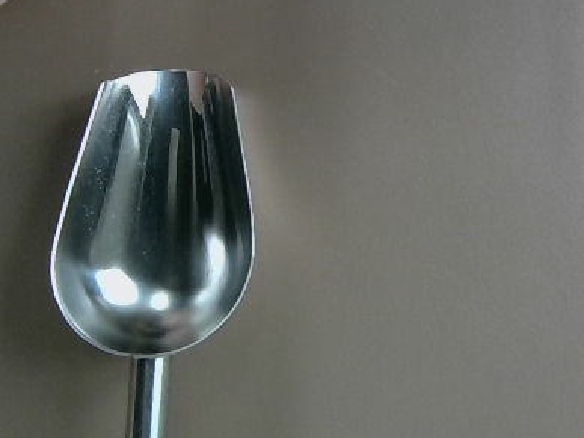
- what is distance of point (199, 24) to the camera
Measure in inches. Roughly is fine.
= 15
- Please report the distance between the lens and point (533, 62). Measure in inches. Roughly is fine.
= 14
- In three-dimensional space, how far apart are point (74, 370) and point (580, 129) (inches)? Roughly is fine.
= 12
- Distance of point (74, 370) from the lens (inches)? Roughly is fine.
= 15
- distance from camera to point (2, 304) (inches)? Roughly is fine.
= 16
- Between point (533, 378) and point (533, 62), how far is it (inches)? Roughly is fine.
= 7
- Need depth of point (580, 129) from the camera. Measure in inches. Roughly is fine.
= 14
